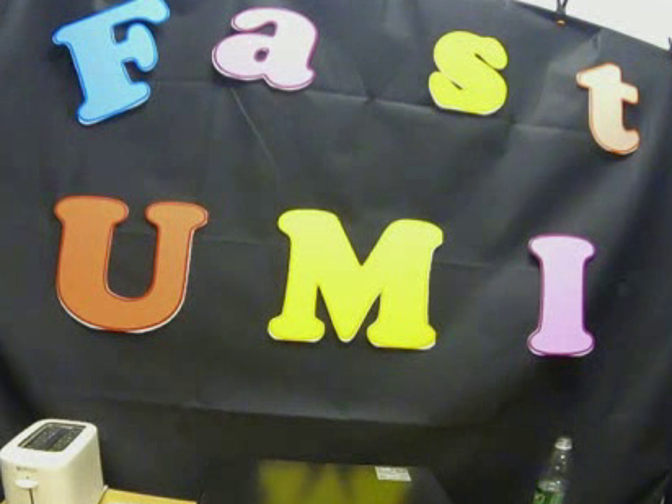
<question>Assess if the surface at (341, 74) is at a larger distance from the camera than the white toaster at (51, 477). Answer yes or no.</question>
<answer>yes</answer>
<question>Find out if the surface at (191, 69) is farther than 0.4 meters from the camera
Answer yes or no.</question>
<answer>yes</answer>
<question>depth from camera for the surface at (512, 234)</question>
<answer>About 99.9 centimeters from the camera.</answer>
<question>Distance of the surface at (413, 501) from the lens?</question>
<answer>Somewhere near 54.0 centimeters.</answer>
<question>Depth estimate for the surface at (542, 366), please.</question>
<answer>Estimated at 96.2 centimeters.</answer>
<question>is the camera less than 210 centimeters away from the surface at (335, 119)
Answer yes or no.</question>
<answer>yes</answer>
